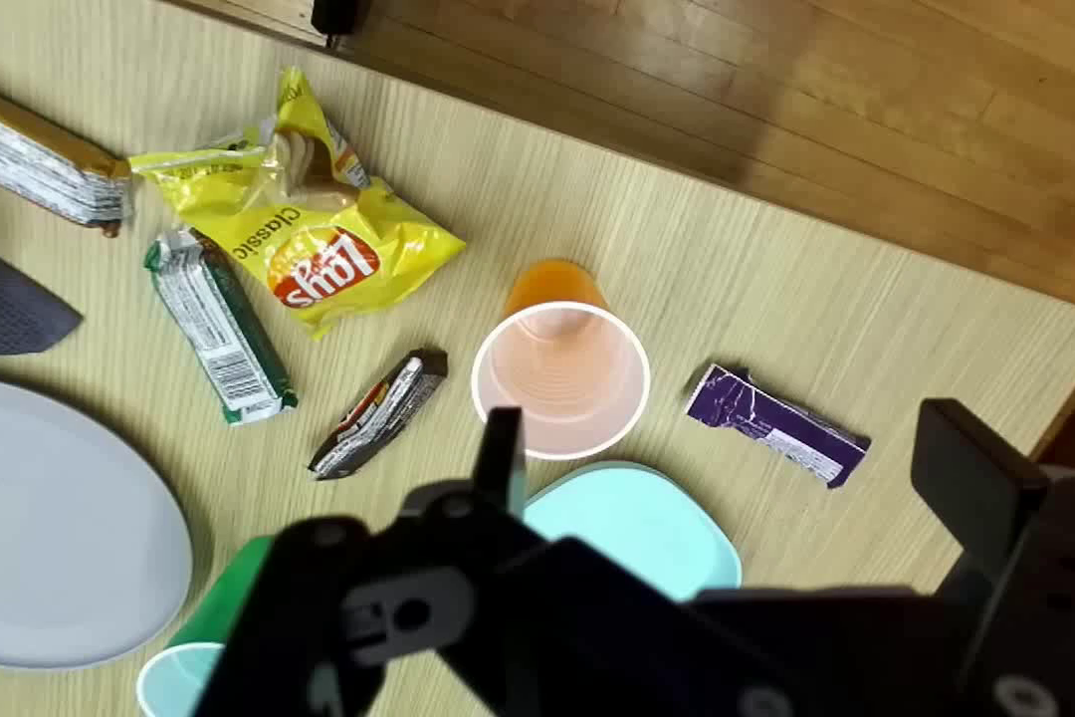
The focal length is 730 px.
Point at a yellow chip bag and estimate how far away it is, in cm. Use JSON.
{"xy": [274, 190], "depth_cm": 36.1}
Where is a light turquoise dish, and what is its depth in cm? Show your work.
Location: (614, 504)
Edge pixels: (557, 483), (740, 572)
Size in the image = √((740 − 557)² + (572 − 483)²) = 203 px
Actual size ≈ 16.1 cm
Distance = focal length × actual size / size in the image = 730 × 16.1 / 203 = 57.9 cm
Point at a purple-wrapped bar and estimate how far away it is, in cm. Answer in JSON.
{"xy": [730, 404], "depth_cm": 50.0}
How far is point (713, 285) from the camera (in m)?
0.479
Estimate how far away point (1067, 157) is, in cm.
116.6
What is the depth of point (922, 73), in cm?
108.9
